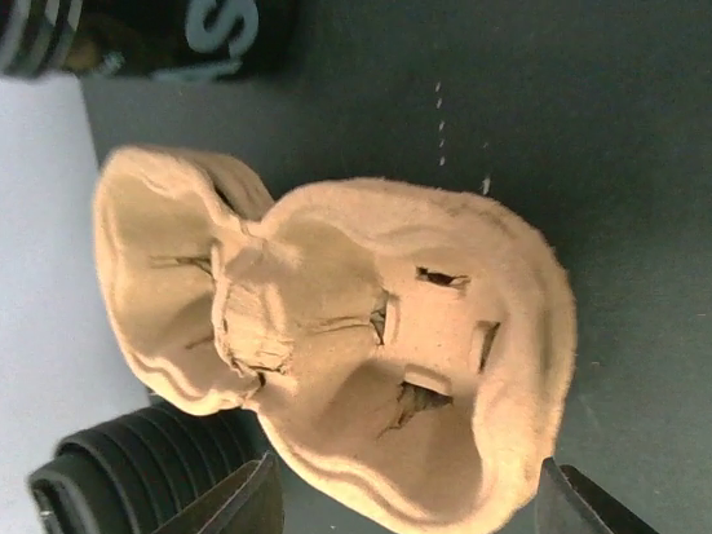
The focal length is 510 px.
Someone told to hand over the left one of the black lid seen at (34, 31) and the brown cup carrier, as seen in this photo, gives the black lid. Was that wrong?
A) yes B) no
B

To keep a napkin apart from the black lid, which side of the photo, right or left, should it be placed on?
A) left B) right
B

